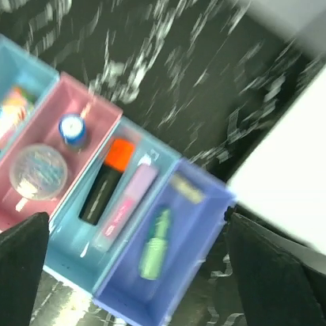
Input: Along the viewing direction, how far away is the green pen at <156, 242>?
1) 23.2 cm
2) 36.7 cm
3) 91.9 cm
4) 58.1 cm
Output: 2
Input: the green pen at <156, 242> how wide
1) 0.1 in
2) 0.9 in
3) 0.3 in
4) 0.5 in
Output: 2
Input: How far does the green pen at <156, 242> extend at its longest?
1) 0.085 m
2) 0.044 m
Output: 1
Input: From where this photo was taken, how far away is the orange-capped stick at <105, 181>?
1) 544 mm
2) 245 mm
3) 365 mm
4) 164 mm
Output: 3
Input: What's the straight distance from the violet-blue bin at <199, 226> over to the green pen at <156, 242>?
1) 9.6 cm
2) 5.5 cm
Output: 2
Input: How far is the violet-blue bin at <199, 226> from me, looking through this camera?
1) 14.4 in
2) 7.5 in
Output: 1
